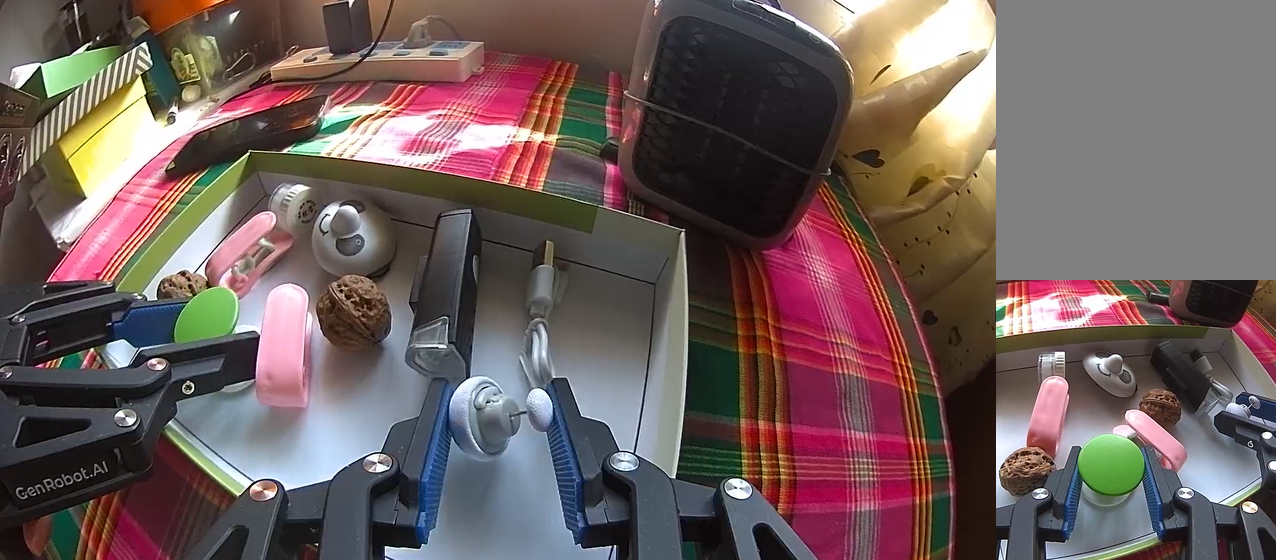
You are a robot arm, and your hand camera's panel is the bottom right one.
[request] From this photo, how wide is the white round gadget near (1110, 374)? Reply in plain English.
[reply] To fit around the white round gadget near (1110, 374), the fingers should spread 0.025m.
[request] The white round gadget near (1110, 374) — how long is it? Reply in plain English.
[reply] The maximum extent of the white round gadget near (1110, 374) is roughly 0.042m.
[request] What's the distance from my viewpoint to the white round gadget near (1110, 374)? Reply in plain English.
[reply] The depth of the white round gadget near (1110, 374) is 0.148m.
[request] Can you tell how far the green lid near (1110, 463) is from the camera? Reply in plain English.
[reply] The estimated depth of the green lid near (1110, 463) from the camera is 0.100m.
